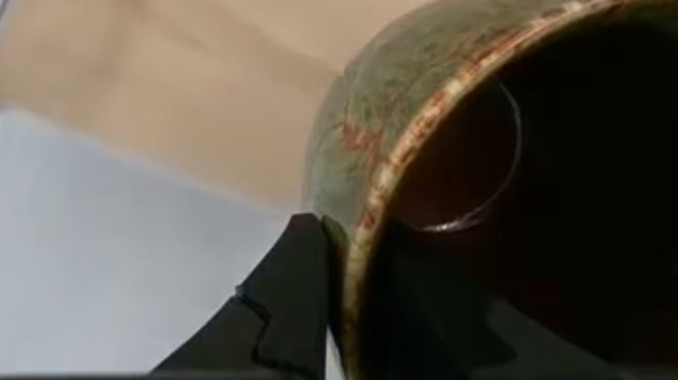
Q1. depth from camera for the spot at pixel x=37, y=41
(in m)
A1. 0.230m.

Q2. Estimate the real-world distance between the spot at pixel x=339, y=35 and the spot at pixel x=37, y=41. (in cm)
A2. 11.9cm.

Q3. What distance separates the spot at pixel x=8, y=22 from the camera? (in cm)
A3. 22.7cm.

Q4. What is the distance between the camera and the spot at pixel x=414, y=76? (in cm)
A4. 9.7cm.

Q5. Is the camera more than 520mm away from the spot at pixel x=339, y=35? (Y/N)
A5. N.

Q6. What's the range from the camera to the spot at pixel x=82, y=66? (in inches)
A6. 9.3in.

